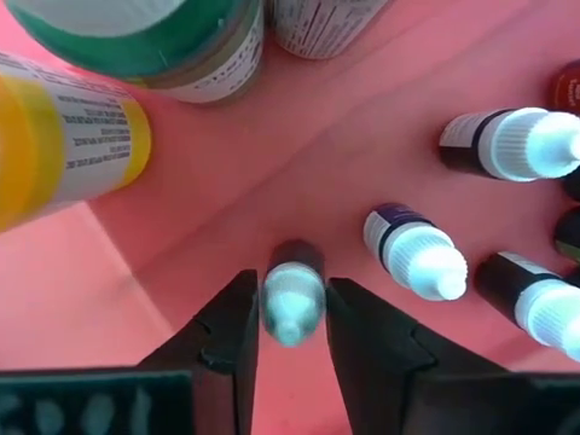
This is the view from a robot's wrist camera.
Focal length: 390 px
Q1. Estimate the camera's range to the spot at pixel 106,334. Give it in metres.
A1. 0.139 m

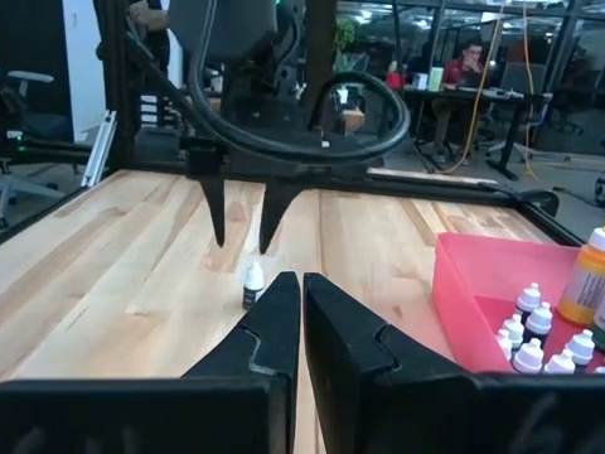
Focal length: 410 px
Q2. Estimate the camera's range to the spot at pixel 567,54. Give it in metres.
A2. 3.772 m

